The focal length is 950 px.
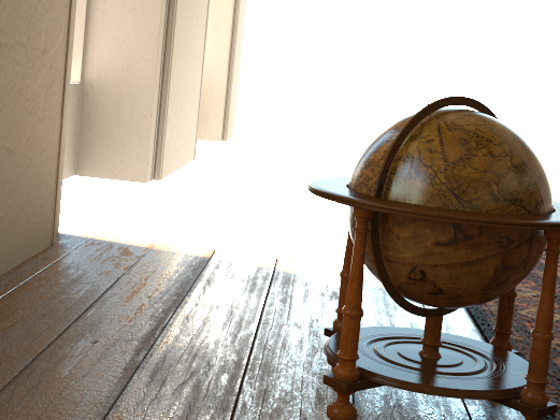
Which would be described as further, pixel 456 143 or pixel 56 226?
pixel 56 226

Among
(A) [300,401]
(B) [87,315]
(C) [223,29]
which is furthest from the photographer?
(C) [223,29]

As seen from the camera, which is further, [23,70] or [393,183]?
[23,70]

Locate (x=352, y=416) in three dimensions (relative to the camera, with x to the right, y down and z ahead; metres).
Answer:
(0.30, 0.87, 4.12)

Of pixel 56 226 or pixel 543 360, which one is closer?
pixel 543 360

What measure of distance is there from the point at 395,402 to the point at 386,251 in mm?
822

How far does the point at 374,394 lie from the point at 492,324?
1781 millimetres

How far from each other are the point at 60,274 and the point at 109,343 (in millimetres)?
1536

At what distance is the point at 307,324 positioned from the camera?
18.9ft

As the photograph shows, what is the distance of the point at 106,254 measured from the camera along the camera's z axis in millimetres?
7155

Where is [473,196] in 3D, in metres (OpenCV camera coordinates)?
(0.79, -0.06, 3.97)

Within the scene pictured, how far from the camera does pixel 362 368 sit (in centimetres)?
419

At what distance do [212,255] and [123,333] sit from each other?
2.48 m

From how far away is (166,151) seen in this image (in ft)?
40.1

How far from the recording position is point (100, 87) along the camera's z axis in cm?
1145

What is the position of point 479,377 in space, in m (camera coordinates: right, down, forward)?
(0.86, 0.72, 4.26)

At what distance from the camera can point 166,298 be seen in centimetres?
601

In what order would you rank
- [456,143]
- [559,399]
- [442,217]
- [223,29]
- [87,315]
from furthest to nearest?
1. [223,29]
2. [87,315]
3. [559,399]
4. [456,143]
5. [442,217]

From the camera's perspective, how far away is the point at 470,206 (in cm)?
396

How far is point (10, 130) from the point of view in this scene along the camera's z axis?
5981 mm

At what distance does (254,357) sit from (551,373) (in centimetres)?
159

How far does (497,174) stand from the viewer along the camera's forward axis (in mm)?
4004

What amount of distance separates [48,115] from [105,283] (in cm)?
140
